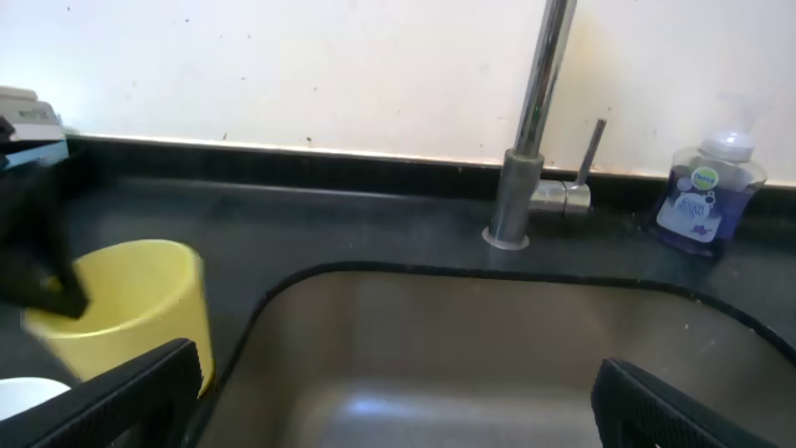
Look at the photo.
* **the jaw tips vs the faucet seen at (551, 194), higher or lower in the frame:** lower
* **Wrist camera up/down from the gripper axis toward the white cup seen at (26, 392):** down
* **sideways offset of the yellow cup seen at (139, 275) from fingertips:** 15.4 centimetres to the left
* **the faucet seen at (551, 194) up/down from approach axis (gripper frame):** 8.3 centimetres down
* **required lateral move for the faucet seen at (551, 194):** right
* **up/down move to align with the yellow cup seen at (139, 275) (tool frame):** 6.1 centimetres down
